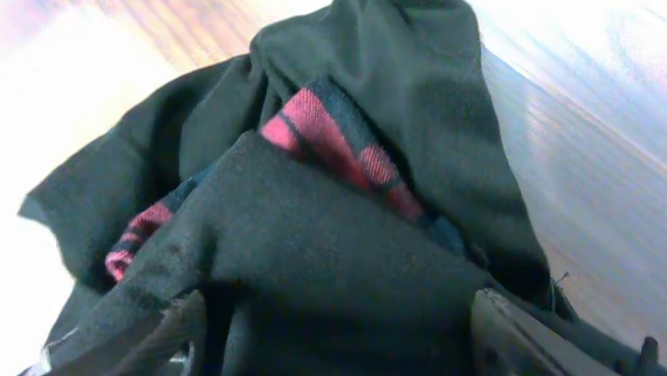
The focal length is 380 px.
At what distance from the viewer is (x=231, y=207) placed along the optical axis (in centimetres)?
9.5

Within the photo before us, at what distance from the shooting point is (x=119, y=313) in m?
0.09

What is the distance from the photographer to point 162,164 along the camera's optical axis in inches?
5.23

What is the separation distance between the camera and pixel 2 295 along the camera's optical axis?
21.7 cm

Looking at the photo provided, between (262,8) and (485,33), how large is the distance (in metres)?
0.14

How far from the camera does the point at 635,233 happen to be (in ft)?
0.67

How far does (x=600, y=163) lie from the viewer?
212 millimetres

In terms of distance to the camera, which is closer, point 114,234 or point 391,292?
point 391,292

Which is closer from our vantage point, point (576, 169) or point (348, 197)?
point (348, 197)

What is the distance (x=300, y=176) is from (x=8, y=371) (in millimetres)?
227

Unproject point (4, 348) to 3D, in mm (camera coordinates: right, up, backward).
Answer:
(-181, -88, -212)

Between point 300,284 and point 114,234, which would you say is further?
point 114,234

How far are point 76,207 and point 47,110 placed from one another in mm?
154

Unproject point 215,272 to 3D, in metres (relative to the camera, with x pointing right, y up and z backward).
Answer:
(-0.029, -0.021, -0.094)

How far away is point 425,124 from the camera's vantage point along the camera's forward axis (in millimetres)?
113

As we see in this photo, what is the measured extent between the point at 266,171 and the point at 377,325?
4.7cm

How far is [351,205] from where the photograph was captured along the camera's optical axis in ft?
0.31
